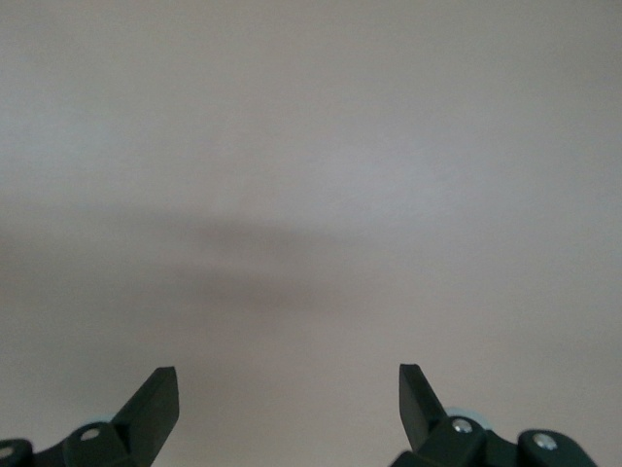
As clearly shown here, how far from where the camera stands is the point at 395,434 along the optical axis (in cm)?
50.0

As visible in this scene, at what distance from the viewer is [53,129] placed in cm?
48.7

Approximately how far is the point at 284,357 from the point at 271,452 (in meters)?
0.138

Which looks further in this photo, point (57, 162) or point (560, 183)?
point (57, 162)

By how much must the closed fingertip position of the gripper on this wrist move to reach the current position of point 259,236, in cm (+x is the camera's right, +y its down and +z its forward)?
(-5.8, -5.7, 32.2)

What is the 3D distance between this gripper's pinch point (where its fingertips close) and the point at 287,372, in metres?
0.359

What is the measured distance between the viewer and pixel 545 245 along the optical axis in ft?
1.529

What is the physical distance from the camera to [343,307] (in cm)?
48.8

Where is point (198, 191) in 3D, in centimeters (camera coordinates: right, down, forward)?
(-14.8, -5.6, 48.4)

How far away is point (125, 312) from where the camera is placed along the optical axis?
19.88 inches

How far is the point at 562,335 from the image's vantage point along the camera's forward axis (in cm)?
47.5

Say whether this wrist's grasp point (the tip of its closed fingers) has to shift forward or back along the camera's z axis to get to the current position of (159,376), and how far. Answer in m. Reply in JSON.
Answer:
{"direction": "back", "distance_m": 0.025}

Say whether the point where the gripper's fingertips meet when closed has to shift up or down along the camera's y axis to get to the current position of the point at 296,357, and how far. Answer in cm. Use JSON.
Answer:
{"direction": "down", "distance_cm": 10.2}

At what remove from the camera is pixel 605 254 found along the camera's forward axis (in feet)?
1.518

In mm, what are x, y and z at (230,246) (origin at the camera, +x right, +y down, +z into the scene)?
(-107, 15, 489)

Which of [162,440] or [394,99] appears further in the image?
[394,99]

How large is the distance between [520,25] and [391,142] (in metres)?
0.203

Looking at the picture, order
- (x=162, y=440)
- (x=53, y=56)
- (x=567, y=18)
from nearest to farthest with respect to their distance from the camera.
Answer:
(x=162, y=440)
(x=567, y=18)
(x=53, y=56)

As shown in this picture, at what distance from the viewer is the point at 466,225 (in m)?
0.469

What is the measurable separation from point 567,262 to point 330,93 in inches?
14.24

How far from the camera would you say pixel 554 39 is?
0.443 m

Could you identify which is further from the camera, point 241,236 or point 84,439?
point 241,236

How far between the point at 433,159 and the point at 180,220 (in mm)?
332

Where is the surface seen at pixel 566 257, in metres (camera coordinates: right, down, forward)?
(0.316, 0.028, 0.466)

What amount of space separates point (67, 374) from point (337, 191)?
0.450 m

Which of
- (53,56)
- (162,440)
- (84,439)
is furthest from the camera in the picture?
(53,56)

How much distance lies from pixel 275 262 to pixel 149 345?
0.210 metres
